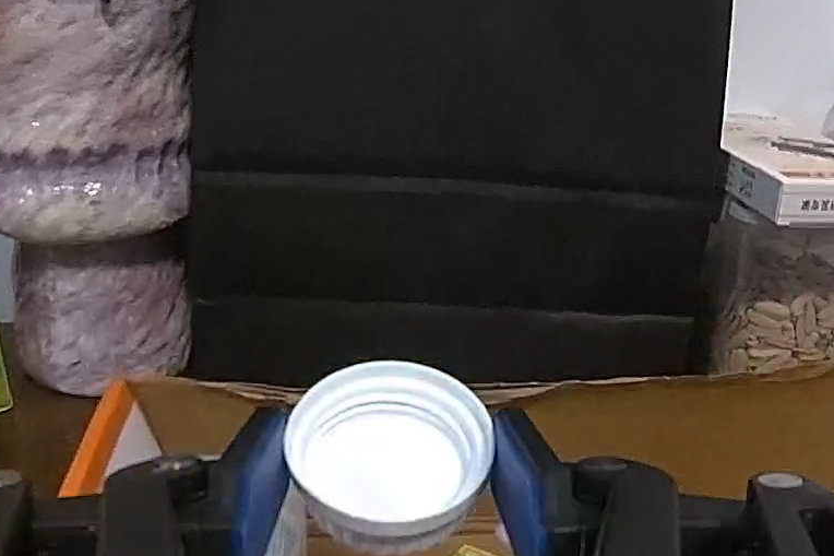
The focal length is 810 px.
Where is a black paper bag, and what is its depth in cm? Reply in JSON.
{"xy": [466, 82], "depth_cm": 36.7}
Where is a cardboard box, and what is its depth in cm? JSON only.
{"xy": [663, 415], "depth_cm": 27.0}
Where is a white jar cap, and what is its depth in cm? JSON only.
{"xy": [386, 456], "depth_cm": 14.6}
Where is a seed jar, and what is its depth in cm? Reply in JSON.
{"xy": [799, 290], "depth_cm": 38.7}
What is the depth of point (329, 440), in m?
0.147
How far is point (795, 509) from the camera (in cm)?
8.6
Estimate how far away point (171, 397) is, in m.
0.261
